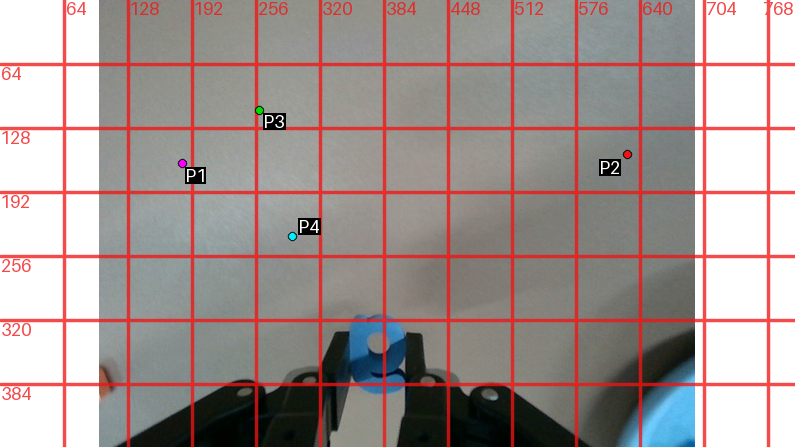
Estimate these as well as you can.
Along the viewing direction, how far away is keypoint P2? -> 7.3 inches
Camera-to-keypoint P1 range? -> 7.8 inches
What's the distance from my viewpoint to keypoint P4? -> 8.0 inches
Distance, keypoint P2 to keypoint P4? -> 7.3 inches
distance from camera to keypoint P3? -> 7.5 inches
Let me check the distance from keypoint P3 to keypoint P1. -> 2.1 inches
